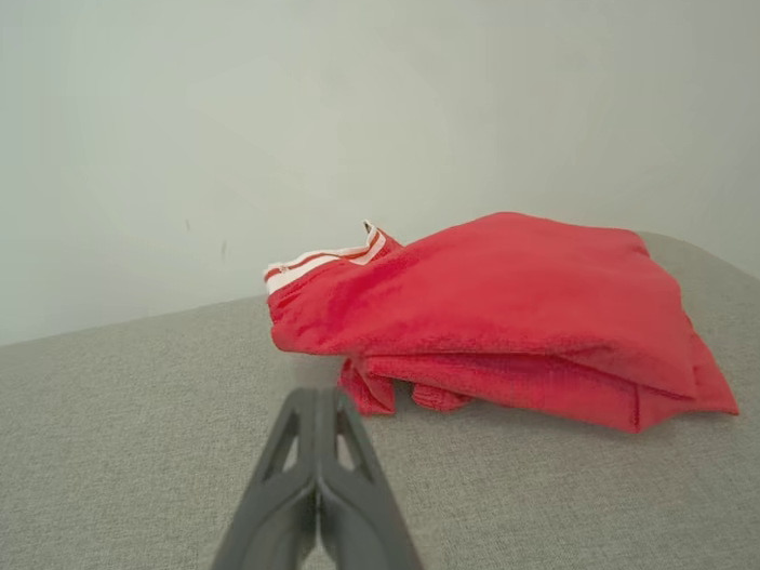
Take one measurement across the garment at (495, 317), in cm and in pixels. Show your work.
Real size: about 20.8 cm
Edge pixels: (268, 303), (694, 330)
Size in pixels = sqrt((694 - 268)^2 + (330 - 303)^2) = 427 px
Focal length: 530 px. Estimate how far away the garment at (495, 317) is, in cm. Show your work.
Distance = focal length * real size / size in pixels = 530 * 20.8 / 427 = 25.8 cm
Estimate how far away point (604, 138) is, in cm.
55.4
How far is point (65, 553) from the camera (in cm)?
24.2
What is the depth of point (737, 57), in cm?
51.8
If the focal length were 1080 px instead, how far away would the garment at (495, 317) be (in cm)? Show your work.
Distance = focal length * real size / size in pixels = 1080 * 20.8 / 427 = 52.6 cm
